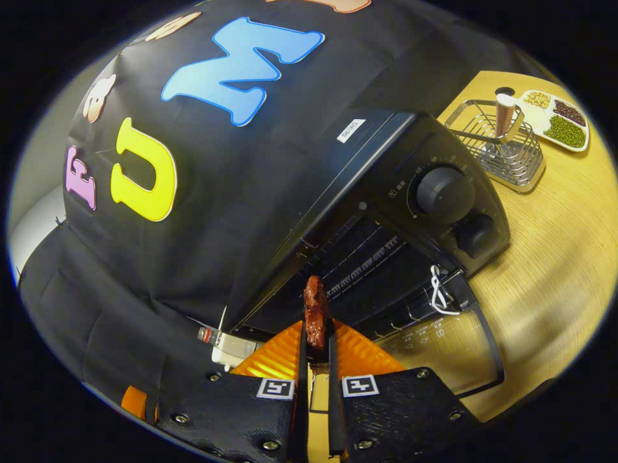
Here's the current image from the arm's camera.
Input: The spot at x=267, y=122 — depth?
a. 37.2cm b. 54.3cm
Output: a.
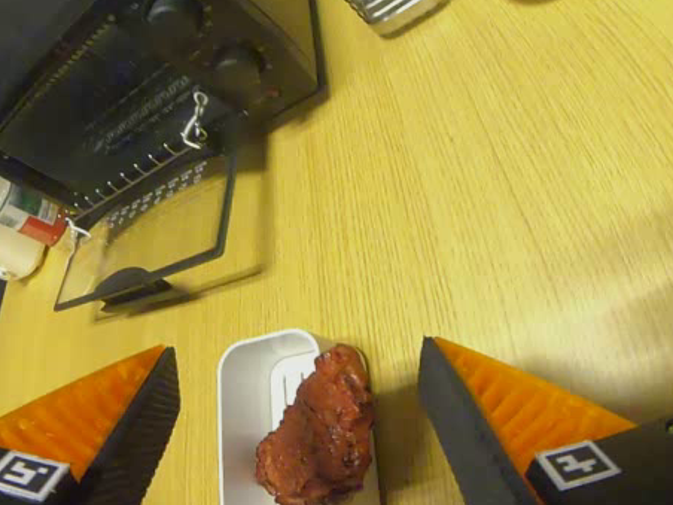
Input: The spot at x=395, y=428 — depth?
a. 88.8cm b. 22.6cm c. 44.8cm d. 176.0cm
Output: b.
